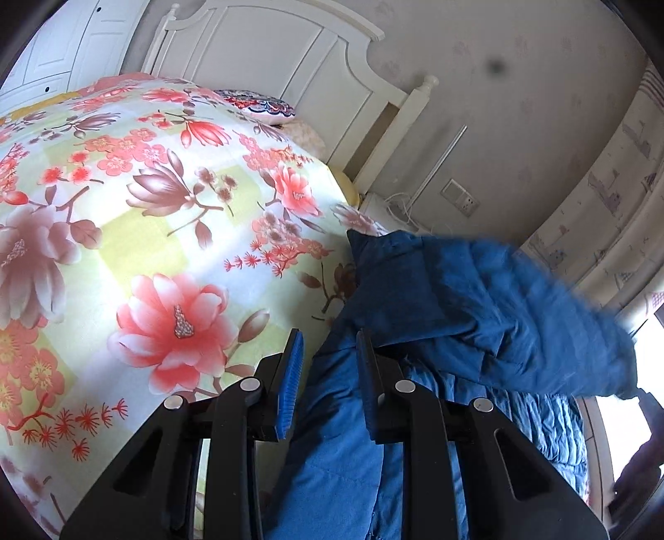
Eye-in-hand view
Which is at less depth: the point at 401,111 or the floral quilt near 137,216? floral quilt near 137,216
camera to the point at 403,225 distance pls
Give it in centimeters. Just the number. 89.6
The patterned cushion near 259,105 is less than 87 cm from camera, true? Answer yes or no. Yes
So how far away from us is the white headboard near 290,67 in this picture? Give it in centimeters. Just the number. 76.8
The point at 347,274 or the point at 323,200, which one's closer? point at 347,274
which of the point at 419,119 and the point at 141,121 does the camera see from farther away point at 419,119
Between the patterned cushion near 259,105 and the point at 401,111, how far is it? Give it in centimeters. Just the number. 50.5
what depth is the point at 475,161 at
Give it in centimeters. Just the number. 84.4
